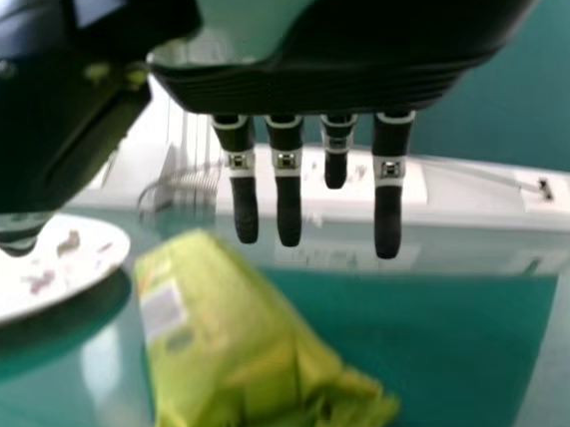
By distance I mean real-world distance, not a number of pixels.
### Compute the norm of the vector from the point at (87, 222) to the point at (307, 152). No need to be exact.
33 cm.

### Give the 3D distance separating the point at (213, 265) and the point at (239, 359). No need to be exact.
5 cm.

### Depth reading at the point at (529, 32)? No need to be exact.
53 cm.

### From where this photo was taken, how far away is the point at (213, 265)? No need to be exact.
13 cm.

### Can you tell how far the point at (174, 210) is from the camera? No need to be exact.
53 cm.

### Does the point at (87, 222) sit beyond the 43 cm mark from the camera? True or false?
False.

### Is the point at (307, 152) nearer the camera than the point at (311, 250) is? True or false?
False.

